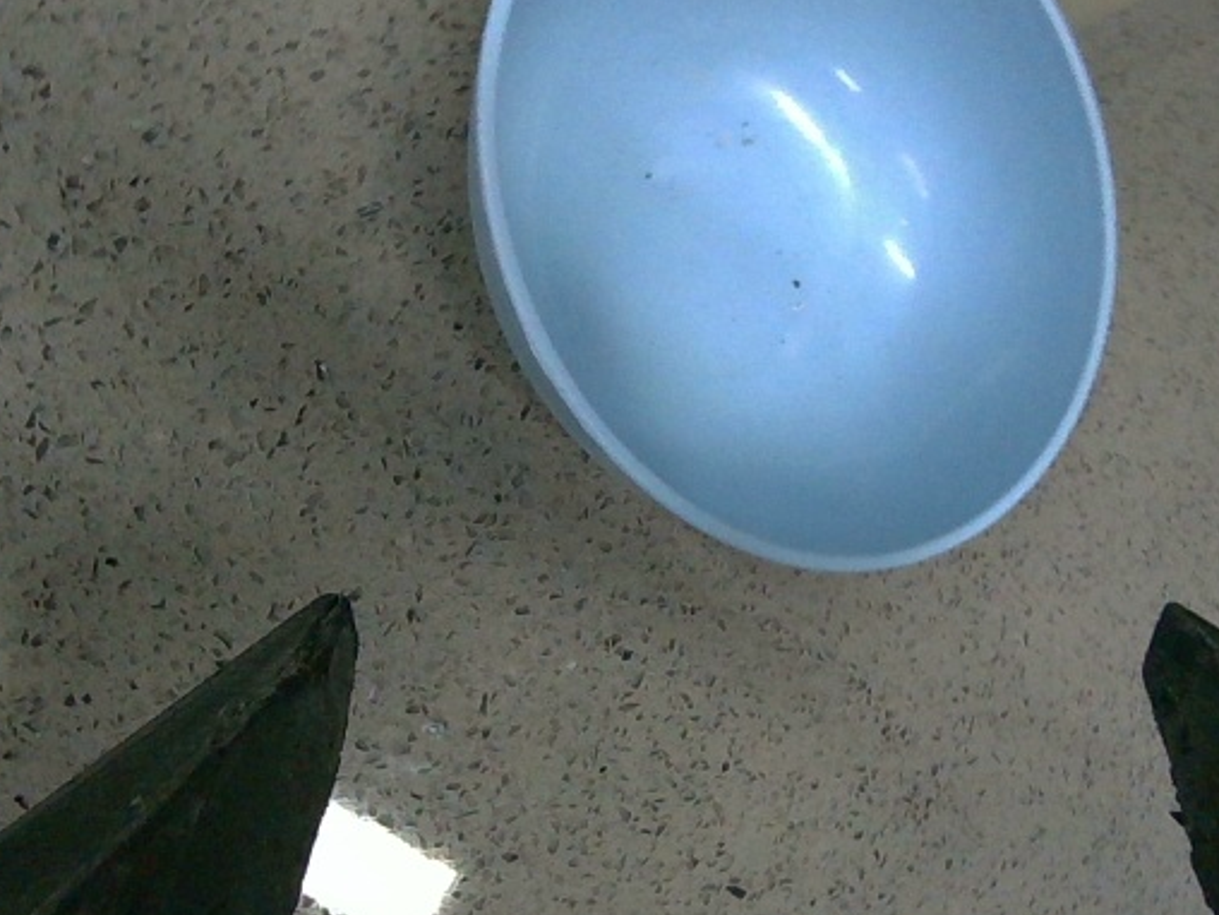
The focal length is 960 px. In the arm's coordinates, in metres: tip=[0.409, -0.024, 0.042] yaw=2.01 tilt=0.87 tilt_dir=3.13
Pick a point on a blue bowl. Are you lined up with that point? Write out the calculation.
Blue bowl: pixel (790, 181)
Spot straight below the gripper: (468, 657)
Error right in the picture ≈ 0.064 m
Error up in the picture ≈ 0.111 m
Picture right, in the arm's axes = (cos(yaw), sin(yaw)) = (cos(2.01), sin(2.01)) = (-0.425, 0.905)
Picture up, in the arm's axes = (-sin(yaw), cos(yaw)) = (-0.905, -0.425)
Move = error right × picture right + error up × picture up = 0.064 × (-0.425, 0.905) + 0.111 × (-0.905, -0.425) = (-0.128, 0.011) m
Target = tip + move = (0.409, -0.024) + (-0.128, 0.011) = (0.281, -0.013) m
Distance to move = √((-0.128)² + 0.011²) = 0.128 m
Lined up (within 0.02 m)? 0.128 ≥ 0.02, so no
